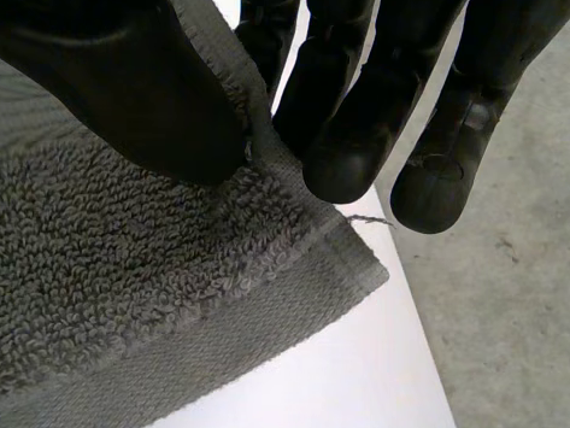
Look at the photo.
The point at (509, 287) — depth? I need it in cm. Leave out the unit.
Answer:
47.5
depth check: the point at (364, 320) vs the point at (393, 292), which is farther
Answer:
point at (393, 292)
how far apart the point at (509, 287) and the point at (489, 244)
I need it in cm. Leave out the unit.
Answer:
4.7
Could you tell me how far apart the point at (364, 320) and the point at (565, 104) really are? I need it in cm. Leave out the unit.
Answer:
27.3
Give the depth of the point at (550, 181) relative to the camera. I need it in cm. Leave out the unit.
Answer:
45.3
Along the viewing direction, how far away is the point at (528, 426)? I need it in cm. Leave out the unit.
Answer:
47.3
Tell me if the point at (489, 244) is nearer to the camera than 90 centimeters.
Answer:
Yes.
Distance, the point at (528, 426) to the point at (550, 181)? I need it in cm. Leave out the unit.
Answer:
24.7
